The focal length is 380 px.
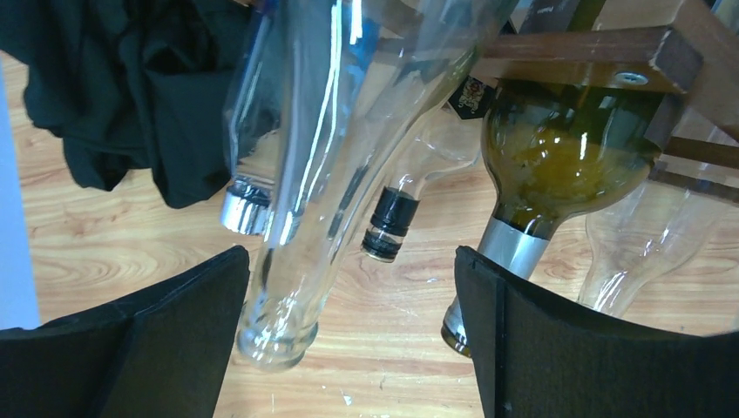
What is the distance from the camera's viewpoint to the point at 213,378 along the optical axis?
0.114 meters

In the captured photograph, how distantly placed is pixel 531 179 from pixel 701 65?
0.245 feet

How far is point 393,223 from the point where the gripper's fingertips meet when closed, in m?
0.125

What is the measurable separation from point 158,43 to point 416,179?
0.261 meters

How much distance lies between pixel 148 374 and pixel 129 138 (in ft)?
1.382

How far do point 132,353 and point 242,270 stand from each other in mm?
67

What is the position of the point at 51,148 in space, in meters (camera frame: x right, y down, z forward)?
(-0.429, -0.080, 0.506)

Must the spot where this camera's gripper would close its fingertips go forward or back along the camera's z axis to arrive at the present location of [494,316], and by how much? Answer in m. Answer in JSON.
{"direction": "back", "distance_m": 0.046}

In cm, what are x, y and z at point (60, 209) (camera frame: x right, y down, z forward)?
(-42.1, 0.4, 51.1)

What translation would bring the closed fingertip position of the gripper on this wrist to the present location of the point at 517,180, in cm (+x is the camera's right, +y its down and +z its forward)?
(7.4, -3.1, 1.8)

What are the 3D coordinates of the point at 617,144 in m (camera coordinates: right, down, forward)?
(0.099, -0.024, 0.146)

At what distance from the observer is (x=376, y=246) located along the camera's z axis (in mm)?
275

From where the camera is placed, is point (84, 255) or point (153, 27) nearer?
point (153, 27)

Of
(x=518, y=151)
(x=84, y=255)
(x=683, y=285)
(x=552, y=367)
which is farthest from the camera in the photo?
(x=84, y=255)

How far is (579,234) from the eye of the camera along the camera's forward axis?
0.310 metres

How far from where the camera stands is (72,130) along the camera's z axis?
404mm

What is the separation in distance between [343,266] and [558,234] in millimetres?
199

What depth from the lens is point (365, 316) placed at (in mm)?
377

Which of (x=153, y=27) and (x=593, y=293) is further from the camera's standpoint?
(x=153, y=27)

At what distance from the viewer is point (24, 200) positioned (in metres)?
0.533

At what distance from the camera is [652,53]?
8.7cm

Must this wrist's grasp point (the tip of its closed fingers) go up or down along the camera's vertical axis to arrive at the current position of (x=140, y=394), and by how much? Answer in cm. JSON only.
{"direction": "down", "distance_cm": 2.0}

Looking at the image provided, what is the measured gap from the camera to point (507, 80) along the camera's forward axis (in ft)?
0.552

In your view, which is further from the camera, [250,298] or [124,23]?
[124,23]

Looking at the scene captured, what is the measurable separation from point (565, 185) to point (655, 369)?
123mm

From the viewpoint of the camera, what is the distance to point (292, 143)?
0.132 meters

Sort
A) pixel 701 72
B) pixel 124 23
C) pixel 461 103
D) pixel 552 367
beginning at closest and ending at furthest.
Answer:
pixel 552 367 < pixel 701 72 < pixel 461 103 < pixel 124 23
